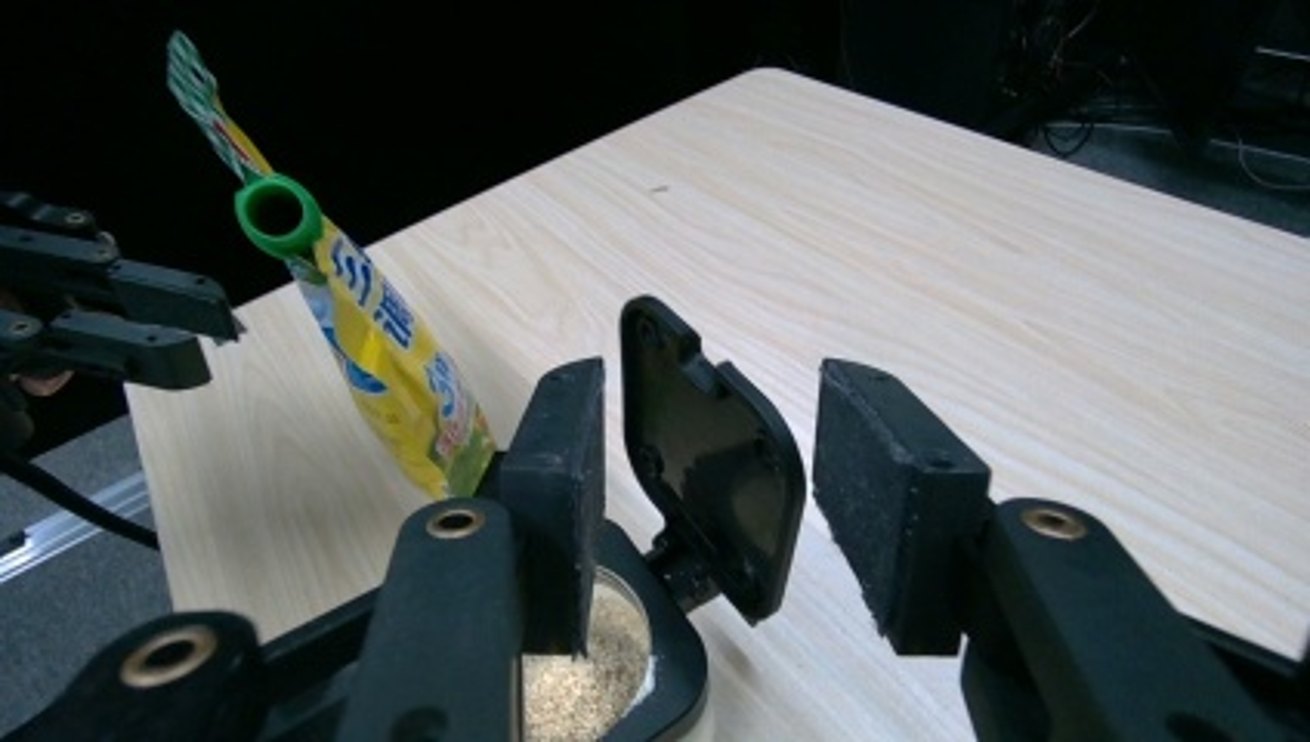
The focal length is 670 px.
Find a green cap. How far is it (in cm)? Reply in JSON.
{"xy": [279, 214], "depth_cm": 18.4}
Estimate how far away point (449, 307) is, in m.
0.447
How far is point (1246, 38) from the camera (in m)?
1.206
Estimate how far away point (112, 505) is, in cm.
115.9
